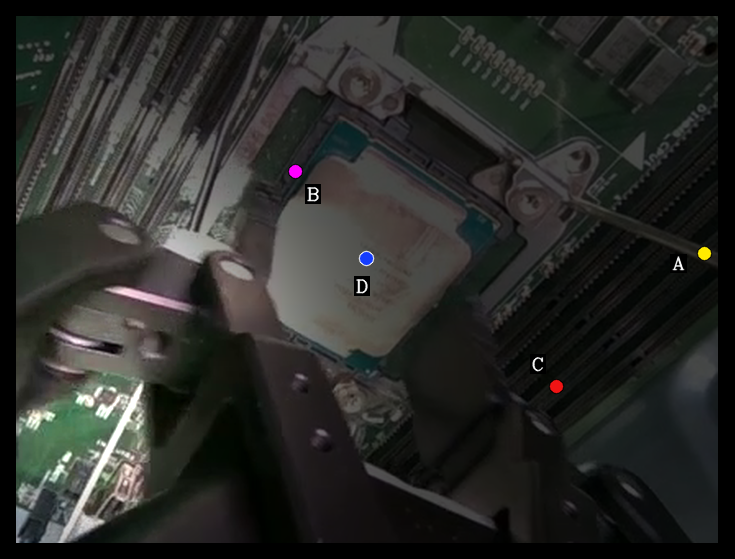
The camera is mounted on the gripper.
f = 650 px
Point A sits 0.116 m from the camera.
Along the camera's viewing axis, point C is 0.182 m out.
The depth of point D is 0.153 m.
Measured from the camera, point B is 0.149 m away.
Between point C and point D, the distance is 0.069 m.
